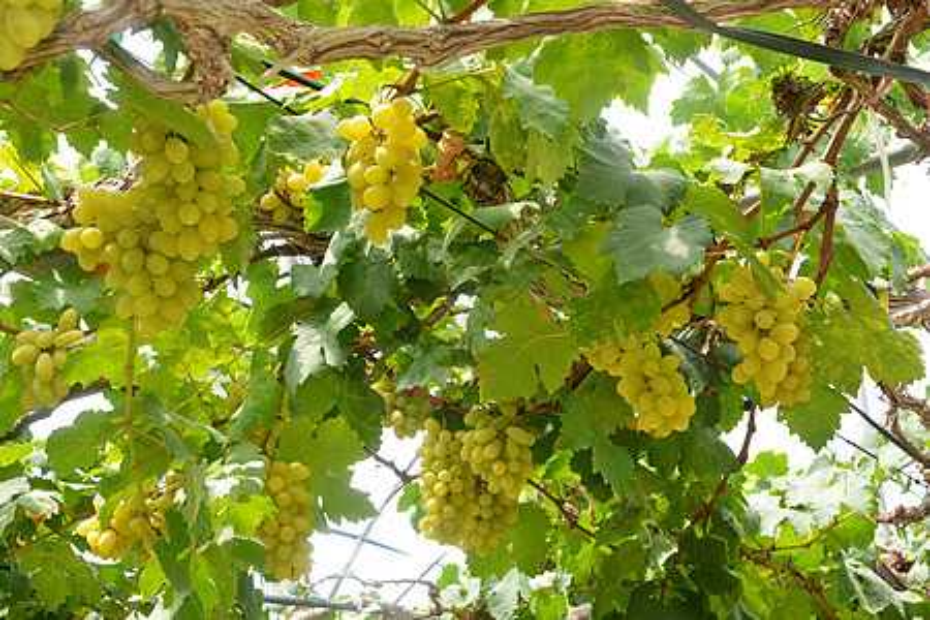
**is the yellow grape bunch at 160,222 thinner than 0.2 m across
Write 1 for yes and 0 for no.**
1

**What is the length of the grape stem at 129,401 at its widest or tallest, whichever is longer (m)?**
0.18

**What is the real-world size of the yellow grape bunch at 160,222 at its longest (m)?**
0.23

